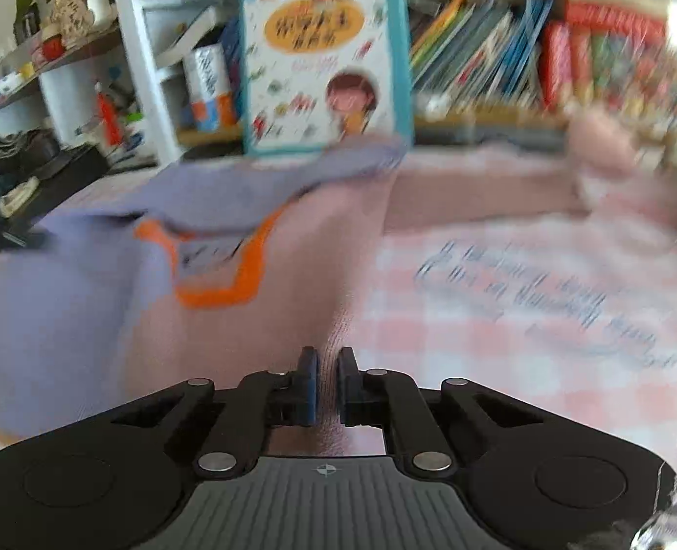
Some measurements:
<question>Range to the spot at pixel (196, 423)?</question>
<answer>Approximately 7.2 cm.</answer>
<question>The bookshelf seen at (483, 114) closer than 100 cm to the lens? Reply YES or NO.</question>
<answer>YES</answer>
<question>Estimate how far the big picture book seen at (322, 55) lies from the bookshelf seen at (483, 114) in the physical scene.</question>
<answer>I get 23.7 cm.</answer>
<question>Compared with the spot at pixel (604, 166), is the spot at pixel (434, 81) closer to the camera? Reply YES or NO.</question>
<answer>NO</answer>
